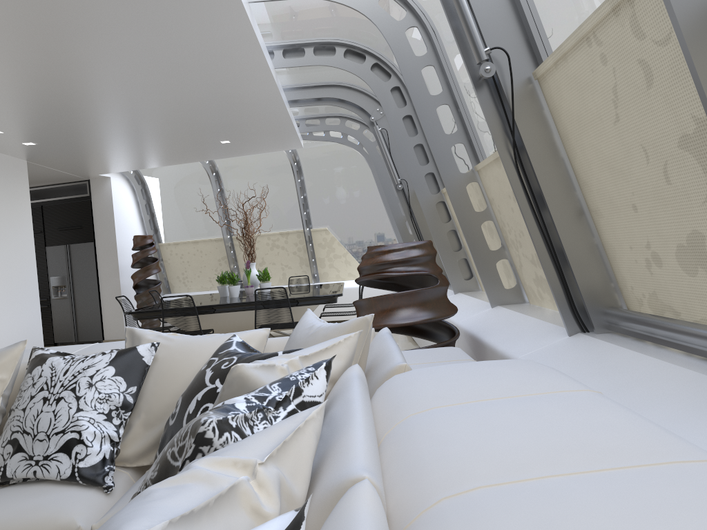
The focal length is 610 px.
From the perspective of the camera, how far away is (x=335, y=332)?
2.12 metres

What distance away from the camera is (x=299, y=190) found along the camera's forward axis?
10786 mm

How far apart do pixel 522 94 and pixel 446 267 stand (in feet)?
10.7

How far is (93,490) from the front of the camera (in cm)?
203

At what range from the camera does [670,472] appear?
836mm

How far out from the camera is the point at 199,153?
9209 millimetres

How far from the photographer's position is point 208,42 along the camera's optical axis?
4.69 meters

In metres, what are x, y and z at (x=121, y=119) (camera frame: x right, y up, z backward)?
(-2.57, 1.62, -6.77)

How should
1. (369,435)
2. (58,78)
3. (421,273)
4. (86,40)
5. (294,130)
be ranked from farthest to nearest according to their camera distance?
1. (294,130)
2. (58,78)
3. (86,40)
4. (421,273)
5. (369,435)

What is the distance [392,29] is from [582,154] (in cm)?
226

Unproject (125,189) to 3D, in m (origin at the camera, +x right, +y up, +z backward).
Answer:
(-4.13, 1.37, -11.08)

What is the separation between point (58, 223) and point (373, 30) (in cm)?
796

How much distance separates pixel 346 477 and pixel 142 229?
447 inches

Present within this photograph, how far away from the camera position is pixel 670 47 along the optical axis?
1.73 metres

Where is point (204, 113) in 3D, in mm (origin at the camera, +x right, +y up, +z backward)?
(-1663, 1694, -6842)

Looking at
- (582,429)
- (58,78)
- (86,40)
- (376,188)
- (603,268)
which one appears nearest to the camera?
(582,429)

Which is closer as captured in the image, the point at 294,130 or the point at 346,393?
the point at 346,393

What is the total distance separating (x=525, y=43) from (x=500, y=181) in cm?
122

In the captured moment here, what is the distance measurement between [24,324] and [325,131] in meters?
5.17

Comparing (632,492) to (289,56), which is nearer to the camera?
(632,492)

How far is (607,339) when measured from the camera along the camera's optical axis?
261 cm

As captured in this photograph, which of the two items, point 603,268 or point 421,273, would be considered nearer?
point 603,268

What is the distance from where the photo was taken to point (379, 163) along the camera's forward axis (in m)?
8.96
